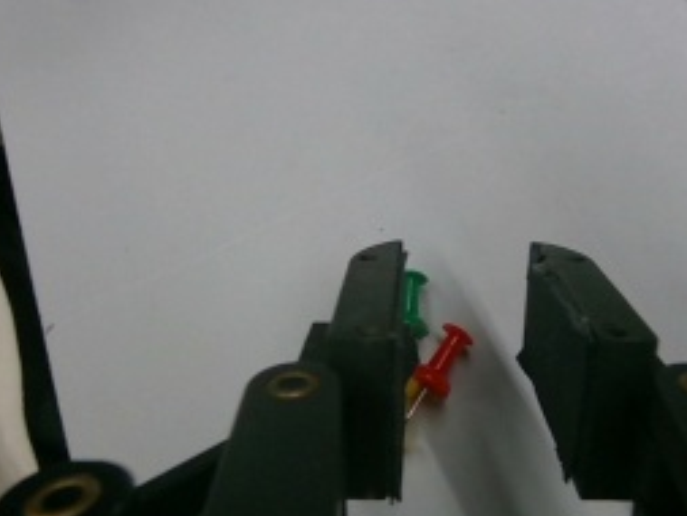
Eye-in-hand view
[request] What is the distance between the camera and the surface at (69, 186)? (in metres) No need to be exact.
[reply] 0.16 metres.
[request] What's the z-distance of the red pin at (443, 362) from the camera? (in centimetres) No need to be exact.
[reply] 12 centimetres.
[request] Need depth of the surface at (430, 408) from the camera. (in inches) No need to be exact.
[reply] 5 inches.
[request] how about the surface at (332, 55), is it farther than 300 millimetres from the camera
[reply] No.
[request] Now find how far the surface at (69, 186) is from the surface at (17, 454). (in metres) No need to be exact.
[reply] 0.09 metres.
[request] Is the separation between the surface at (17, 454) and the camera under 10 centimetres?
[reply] No.
